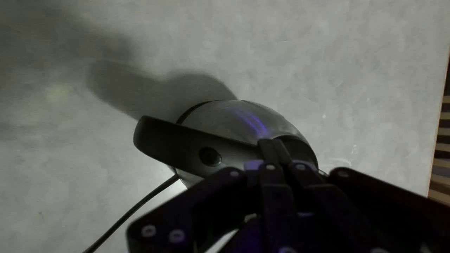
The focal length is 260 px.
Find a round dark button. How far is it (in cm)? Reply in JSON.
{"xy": [210, 157], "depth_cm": 21.2}
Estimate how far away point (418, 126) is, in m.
0.63
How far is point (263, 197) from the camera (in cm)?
9.7
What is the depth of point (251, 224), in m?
0.09
